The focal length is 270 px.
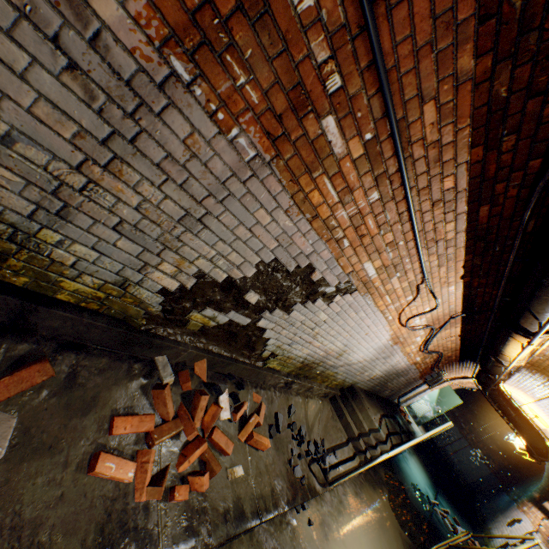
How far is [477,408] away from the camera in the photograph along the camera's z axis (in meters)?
16.2

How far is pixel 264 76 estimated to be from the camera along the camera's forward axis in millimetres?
1300

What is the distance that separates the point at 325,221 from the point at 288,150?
0.70 m

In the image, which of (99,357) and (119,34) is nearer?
(119,34)

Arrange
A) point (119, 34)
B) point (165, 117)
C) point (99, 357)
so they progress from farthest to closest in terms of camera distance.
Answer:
point (99, 357)
point (165, 117)
point (119, 34)

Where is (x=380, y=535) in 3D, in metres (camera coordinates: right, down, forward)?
(1.94, 4.78, 5.03)

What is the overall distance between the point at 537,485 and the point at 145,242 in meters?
18.4

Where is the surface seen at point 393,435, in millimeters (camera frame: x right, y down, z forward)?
(2791, 3779, 6449)

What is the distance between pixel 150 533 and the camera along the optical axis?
75.4 inches

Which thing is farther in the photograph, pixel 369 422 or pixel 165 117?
pixel 369 422

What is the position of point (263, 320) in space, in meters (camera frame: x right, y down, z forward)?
(-0.11, 0.48, 2.84)

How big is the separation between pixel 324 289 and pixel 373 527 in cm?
510

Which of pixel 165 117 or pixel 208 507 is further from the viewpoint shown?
pixel 208 507

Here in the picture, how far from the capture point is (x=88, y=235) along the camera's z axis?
5.10 ft

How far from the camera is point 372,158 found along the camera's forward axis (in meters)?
1.84

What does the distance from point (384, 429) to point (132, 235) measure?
6.63m

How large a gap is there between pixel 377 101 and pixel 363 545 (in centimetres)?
602

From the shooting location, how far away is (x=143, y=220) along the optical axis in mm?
1610

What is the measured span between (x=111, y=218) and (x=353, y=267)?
2.12 metres

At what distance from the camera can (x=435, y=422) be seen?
55.6ft

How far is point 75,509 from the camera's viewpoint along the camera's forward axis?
1.65 meters

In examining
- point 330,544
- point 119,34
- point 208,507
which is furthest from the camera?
point 330,544

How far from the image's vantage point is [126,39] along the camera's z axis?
41.6 inches
